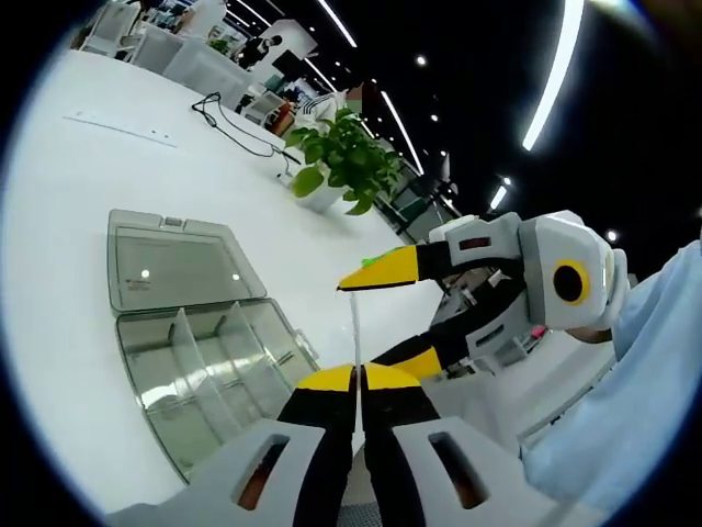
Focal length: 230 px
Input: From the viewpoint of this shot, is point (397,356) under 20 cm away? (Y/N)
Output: Y
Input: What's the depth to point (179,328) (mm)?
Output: 130 mm
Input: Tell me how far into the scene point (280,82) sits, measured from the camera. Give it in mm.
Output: 2632 mm
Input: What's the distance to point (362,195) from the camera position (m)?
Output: 0.623 m
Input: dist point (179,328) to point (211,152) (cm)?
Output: 45.3 cm
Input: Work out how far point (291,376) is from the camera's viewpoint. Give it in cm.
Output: 20.8 cm
